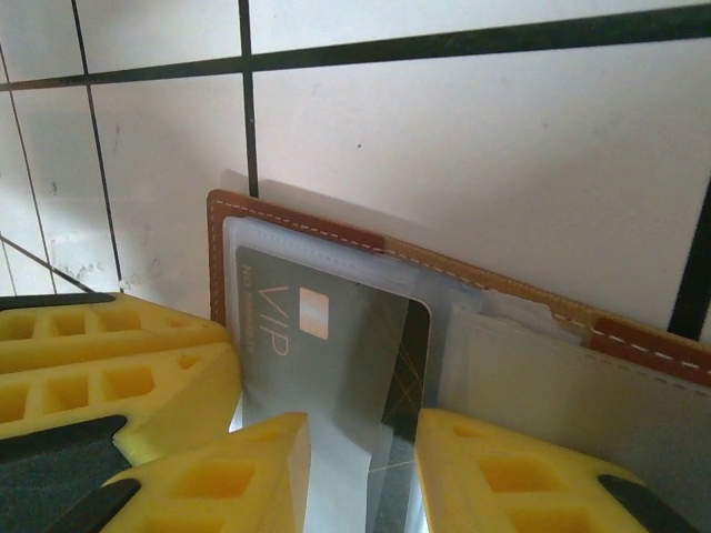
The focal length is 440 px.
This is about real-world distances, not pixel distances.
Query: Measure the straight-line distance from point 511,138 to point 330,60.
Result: Best guess: 4.4 cm.
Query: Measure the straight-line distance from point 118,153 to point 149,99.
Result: Best guess: 3.6 cm.
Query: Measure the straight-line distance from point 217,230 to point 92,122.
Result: Best guess: 9.4 cm.
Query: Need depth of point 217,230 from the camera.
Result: It's 12.8 cm away.
